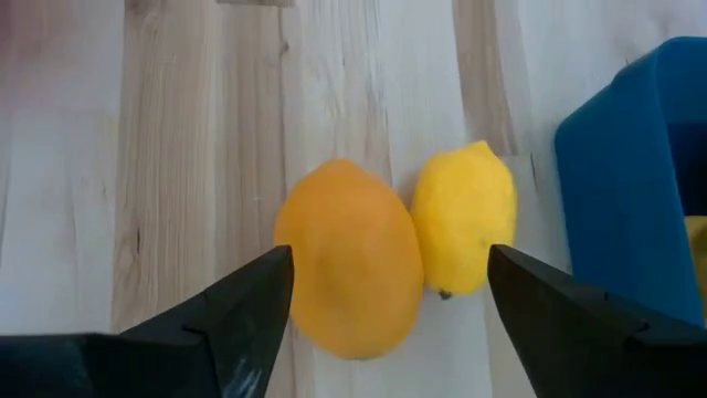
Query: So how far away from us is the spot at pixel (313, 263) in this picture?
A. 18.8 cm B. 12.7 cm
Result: B. 12.7 cm
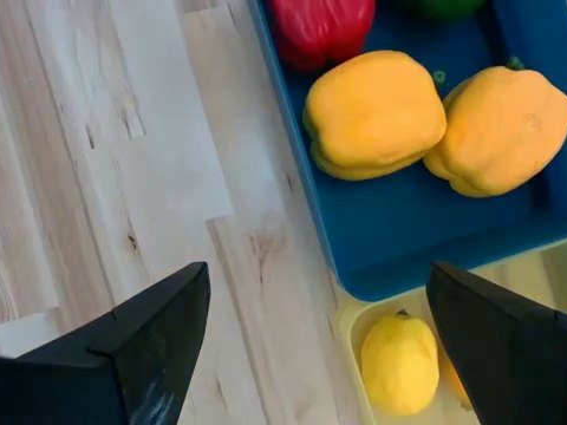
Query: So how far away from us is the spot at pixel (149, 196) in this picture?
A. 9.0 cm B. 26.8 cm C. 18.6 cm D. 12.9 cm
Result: B. 26.8 cm
